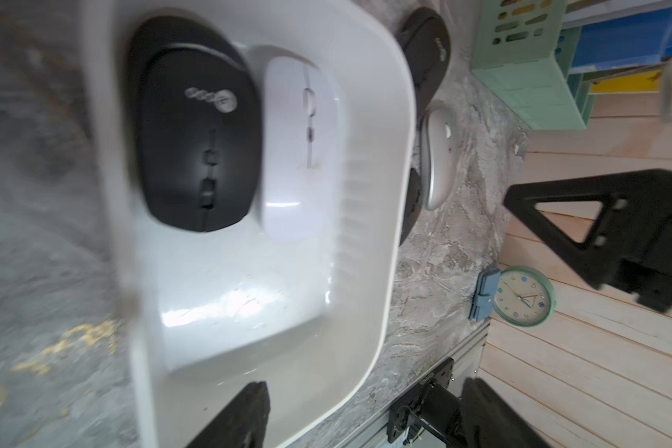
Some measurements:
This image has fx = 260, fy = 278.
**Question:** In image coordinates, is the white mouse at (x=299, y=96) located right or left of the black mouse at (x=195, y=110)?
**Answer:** Right

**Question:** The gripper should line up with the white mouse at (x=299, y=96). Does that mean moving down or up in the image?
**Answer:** Up

